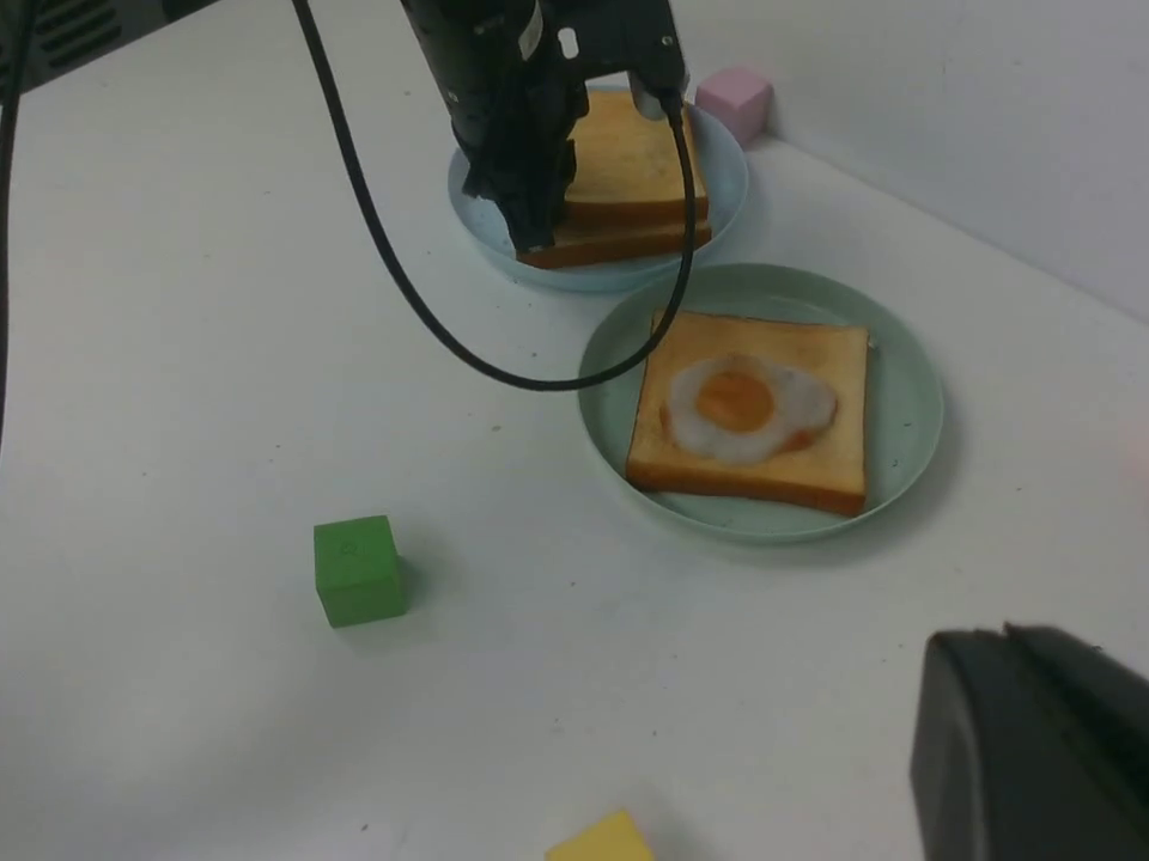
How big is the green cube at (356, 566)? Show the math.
Actual size: about 4.7 cm
Opposite edges: (347, 521), (367, 621)
Size in pixels = sqrt((367 - 347)^2 + (621 - 521)^2) = 102 px
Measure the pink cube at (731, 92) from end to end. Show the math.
Actual size: about 4.6 cm
Opposite edges: (712, 75), (765, 122)
Size in pixels = sqrt((765 - 712)^2 + (122 - 75)^2) = 71 px
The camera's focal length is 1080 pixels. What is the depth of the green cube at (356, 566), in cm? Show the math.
Depth = focal length * actual size / size in pixels = 1080 * 4.7 / 102 = 49.8 cm
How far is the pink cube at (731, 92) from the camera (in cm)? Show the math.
Depth = focal length * actual size / size in pixels = 1080 * 4.6 / 71 = 70.0 cm
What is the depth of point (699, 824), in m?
0.444
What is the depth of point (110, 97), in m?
0.778
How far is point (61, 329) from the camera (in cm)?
63.3
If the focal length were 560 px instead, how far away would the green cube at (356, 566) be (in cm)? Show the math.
Depth = focal length * actual size / size in pixels = 560 * 4.7 / 102 = 25.8 cm
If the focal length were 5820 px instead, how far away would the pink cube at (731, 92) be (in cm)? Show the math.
Depth = focal length * actual size / size in pixels = 5820 * 4.6 / 71 = 377.1 cm
